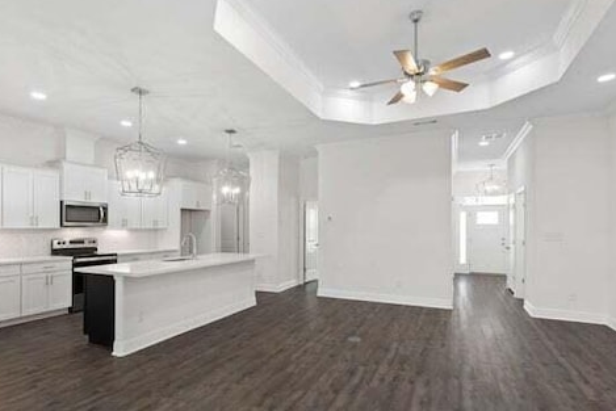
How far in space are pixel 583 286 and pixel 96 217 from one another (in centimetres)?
819

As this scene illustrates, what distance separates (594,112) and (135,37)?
6.25 m

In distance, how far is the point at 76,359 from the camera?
3.64 metres

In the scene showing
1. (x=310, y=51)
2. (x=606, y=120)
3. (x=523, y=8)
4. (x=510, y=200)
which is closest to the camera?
(x=523, y=8)

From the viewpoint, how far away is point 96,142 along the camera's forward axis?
6.85 metres

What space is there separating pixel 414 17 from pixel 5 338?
245 inches

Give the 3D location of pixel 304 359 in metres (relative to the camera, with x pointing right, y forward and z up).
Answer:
(-0.05, 3.76, -1.69)

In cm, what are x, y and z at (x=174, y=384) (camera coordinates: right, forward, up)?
(-124, 310, -165)

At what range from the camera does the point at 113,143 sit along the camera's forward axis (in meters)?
7.19

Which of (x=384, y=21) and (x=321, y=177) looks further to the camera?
(x=321, y=177)

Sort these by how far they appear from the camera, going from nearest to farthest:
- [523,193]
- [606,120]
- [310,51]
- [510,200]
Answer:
[310,51]
[606,120]
[523,193]
[510,200]

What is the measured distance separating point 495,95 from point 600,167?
6.40 ft

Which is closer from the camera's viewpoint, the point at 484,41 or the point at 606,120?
the point at 484,41

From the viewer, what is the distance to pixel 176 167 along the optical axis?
29.1ft

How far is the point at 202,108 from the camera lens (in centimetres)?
524

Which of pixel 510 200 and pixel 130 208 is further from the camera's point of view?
pixel 510 200

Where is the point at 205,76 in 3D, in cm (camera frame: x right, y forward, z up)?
(-119, 415, 147)

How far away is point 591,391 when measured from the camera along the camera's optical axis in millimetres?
3103

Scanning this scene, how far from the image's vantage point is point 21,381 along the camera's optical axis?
3086 millimetres

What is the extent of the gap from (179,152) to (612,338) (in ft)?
27.6

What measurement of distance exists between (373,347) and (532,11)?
3.97 metres

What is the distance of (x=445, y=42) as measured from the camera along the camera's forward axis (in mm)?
4385

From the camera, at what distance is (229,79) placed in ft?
13.8
